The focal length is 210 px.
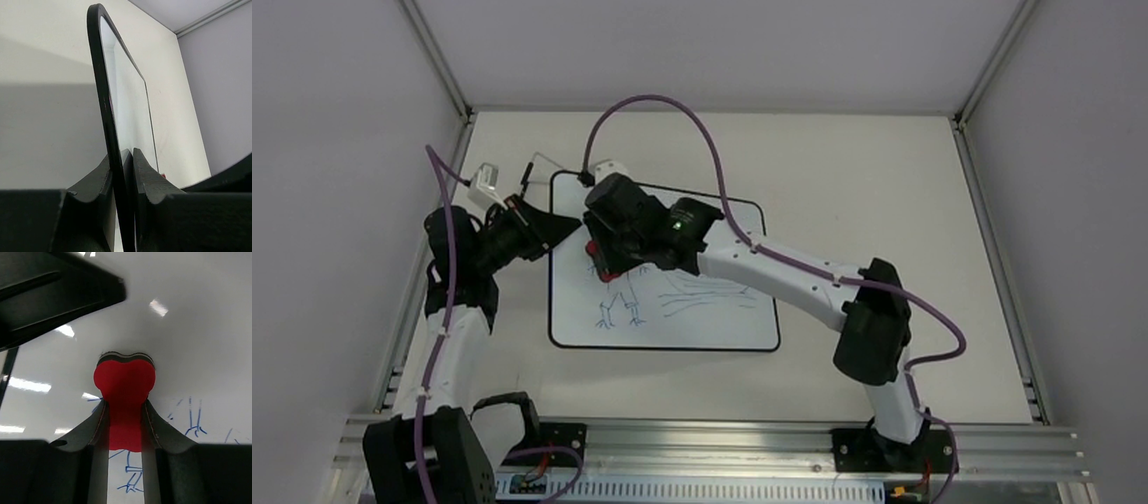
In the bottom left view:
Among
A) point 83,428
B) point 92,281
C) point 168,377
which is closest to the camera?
point 83,428

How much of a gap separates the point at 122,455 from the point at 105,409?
85 mm

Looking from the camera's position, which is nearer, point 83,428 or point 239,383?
point 83,428

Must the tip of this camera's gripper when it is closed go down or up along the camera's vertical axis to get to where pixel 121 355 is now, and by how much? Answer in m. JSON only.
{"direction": "up", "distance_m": 0.035}

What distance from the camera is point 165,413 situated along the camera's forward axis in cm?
16.8

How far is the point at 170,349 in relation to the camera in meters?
0.144

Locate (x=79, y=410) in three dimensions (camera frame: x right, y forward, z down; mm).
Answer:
(-37, 163, 26)

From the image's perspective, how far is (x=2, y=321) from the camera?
111 millimetres

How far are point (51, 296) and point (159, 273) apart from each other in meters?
0.064

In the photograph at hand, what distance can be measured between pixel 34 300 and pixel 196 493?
4.53 inches

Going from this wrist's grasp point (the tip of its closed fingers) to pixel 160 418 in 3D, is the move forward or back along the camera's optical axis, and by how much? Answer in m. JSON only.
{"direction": "back", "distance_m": 0.044}

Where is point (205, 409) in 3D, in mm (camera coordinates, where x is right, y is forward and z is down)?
(65, 167, 26)

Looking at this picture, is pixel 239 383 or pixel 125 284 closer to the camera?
pixel 125 284

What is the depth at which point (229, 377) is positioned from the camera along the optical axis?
156 millimetres

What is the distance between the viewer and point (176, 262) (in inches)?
4.69

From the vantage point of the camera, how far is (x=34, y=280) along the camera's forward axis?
105 millimetres

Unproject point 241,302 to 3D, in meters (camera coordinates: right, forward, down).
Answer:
(0.076, 0.133, -0.050)

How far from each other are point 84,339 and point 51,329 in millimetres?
26

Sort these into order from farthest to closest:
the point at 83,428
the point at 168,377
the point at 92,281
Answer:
1. the point at 168,377
2. the point at 92,281
3. the point at 83,428

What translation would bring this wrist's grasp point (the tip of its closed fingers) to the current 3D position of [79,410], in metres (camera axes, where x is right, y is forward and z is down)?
(-0.036, 0.014, 0.006)

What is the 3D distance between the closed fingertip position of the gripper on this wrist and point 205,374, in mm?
65

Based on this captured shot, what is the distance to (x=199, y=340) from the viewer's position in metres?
0.143

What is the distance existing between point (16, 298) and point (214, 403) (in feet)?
0.509

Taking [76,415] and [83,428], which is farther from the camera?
[76,415]

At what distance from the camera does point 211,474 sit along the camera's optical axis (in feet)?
0.101

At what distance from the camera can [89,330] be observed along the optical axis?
0.136m
